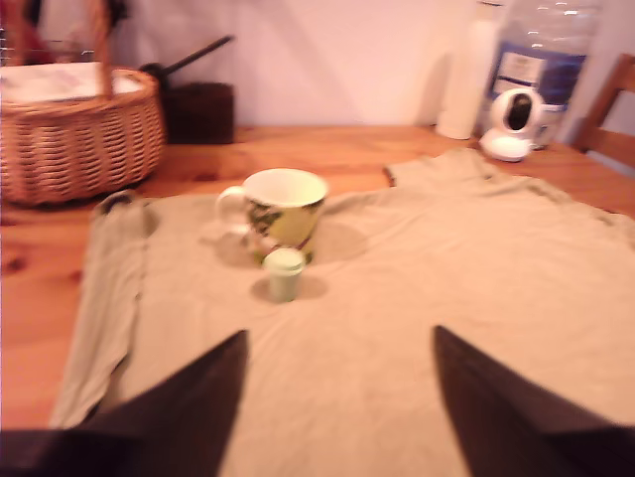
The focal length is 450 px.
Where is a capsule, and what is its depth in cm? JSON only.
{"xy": [284, 274], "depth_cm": 39.4}
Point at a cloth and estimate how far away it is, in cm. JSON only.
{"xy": [397, 328], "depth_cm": 40.1}
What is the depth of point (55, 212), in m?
0.518
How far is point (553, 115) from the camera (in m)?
0.816
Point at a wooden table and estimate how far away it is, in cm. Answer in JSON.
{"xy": [327, 149], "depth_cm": 76.1}
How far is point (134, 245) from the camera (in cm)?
46.3
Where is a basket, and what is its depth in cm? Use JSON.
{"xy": [74, 124], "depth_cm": 47.9}
